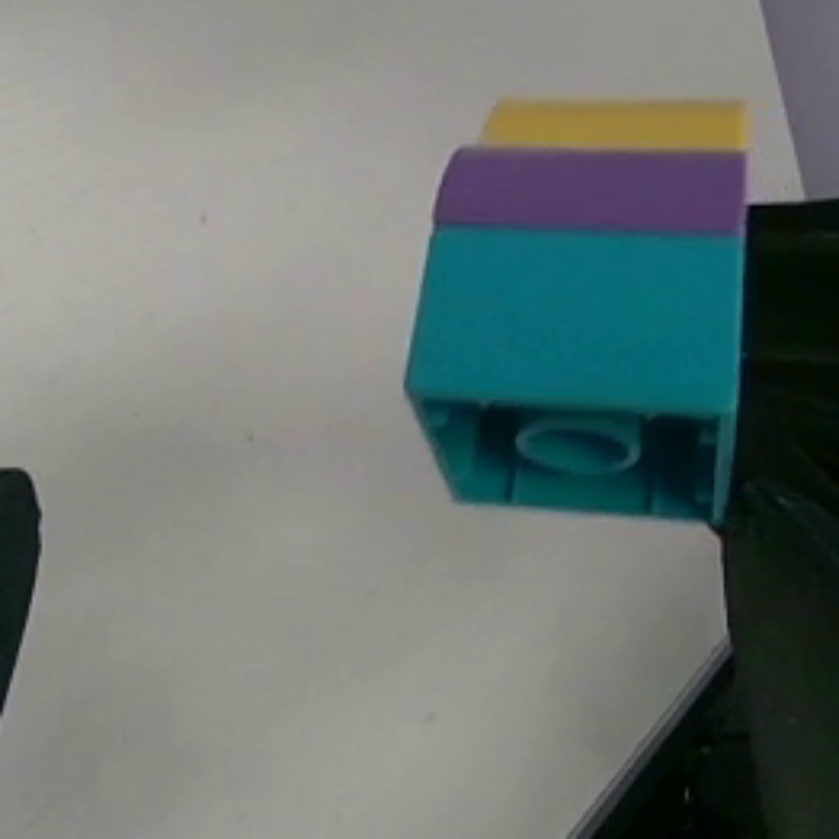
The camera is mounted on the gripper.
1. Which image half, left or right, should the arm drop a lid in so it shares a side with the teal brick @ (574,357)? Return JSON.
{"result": "right"}
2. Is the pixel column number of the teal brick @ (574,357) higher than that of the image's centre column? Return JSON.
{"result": "yes"}
